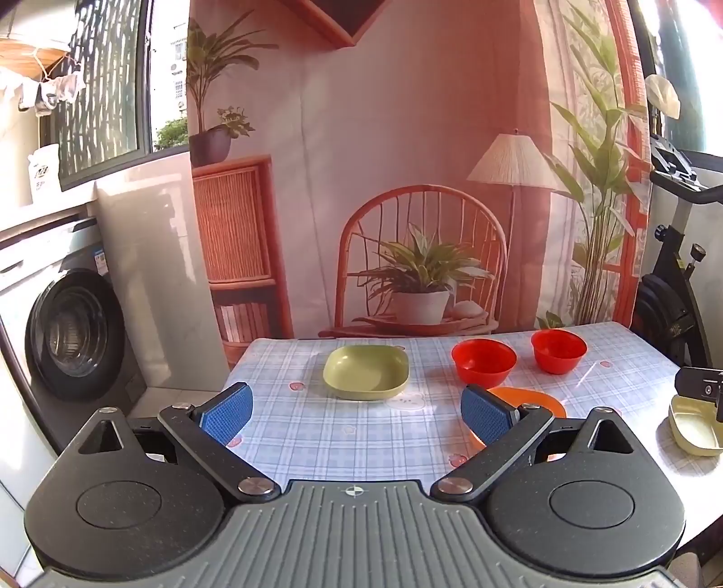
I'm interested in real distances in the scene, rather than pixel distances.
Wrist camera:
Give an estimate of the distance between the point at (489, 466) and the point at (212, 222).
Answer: 0.804 m.
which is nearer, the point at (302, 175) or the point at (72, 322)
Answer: The point at (302, 175).
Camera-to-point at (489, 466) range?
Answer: 0.065 m.
